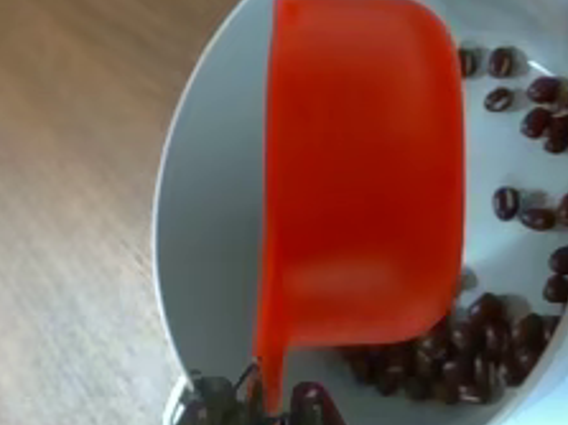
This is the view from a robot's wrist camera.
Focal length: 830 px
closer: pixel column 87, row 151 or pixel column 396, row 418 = Pixel column 396, row 418
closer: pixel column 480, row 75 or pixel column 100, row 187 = Pixel column 480, row 75
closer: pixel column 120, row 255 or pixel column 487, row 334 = Pixel column 487, row 334
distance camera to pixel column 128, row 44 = 39.8 cm
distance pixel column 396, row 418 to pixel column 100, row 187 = 23.4 cm
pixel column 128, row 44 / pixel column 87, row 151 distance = 5.7 cm
